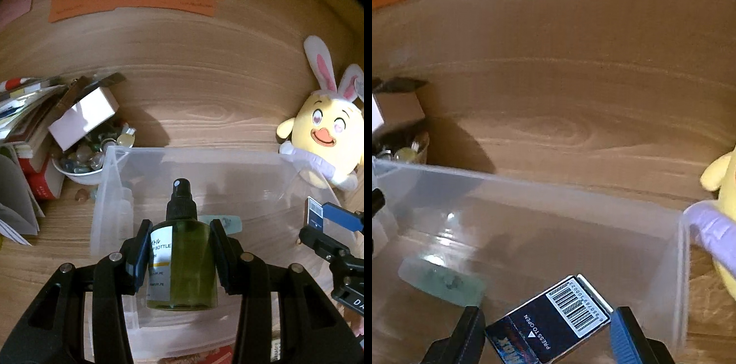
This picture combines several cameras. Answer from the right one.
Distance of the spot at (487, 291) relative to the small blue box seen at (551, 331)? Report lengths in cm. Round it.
11 centimetres
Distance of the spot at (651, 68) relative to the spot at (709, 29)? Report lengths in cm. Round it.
6 centimetres
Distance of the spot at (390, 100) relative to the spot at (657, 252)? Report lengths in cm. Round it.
27 centimetres
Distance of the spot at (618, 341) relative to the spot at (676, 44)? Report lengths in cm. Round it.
23 centimetres
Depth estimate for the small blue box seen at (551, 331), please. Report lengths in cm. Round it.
11 centimetres
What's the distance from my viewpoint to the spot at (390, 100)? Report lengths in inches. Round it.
10 inches
